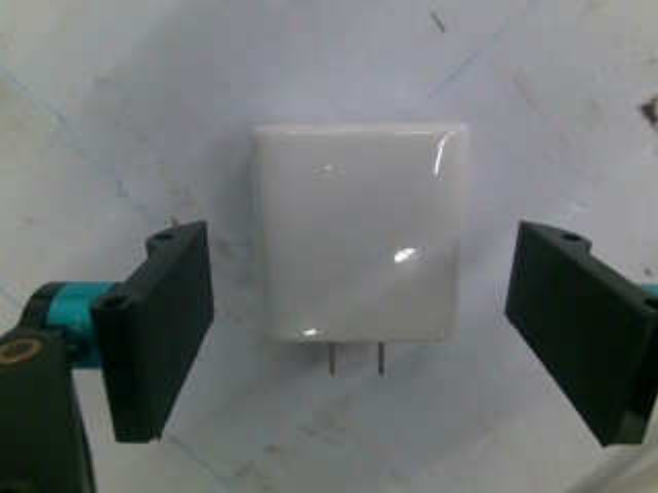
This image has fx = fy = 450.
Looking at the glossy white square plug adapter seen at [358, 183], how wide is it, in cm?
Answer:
4.3 centimetres
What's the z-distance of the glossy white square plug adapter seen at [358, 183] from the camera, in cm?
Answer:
9.2 centimetres
